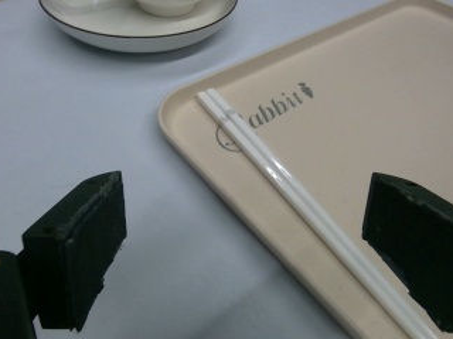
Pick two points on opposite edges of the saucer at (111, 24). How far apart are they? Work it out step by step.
Physical size: about 13.6 cm
Opposite edges: (58, 26), (222, 26)
Size in the image = 222 - 58 = 164 px
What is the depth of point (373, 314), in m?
0.150
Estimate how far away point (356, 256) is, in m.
0.168
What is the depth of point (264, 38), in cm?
31.0
